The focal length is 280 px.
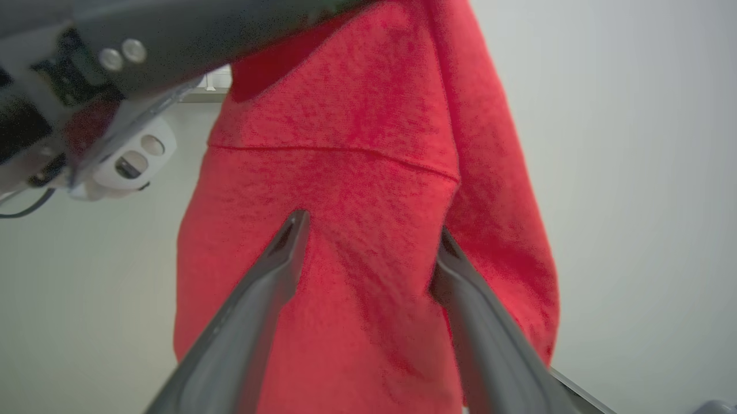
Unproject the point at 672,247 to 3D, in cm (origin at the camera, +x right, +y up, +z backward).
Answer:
(52.2, -7.1, -45.0)

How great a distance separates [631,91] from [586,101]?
0.207ft

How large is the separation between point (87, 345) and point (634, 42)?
3.812 ft

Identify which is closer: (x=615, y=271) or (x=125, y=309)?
(x=615, y=271)

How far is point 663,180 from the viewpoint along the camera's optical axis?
43.8 centimetres

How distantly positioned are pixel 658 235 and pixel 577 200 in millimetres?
135

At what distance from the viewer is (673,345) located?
0.474 m

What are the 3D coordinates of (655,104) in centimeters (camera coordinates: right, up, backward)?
(46.4, 16.3, -42.3)

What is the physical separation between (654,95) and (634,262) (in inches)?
11.39

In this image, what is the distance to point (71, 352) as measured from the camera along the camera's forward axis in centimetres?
54.8

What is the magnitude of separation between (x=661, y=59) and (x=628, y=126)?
0.106 meters

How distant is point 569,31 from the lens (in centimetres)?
47.4

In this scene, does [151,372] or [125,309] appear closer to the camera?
[151,372]

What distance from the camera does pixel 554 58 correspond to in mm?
498

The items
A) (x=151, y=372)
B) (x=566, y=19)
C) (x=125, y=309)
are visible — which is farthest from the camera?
(x=125, y=309)

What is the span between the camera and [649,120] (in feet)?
1.418

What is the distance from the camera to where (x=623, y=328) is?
0.524 m

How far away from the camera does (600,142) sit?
1.585ft

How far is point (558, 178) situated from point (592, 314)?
291 millimetres

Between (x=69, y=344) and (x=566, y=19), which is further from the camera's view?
(x=69, y=344)

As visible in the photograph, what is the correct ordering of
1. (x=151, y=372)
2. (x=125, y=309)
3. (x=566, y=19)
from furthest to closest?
(x=125, y=309) → (x=151, y=372) → (x=566, y=19)

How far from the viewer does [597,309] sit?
54.7 centimetres

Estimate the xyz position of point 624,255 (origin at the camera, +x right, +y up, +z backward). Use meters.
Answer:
(0.477, -0.091, -0.498)
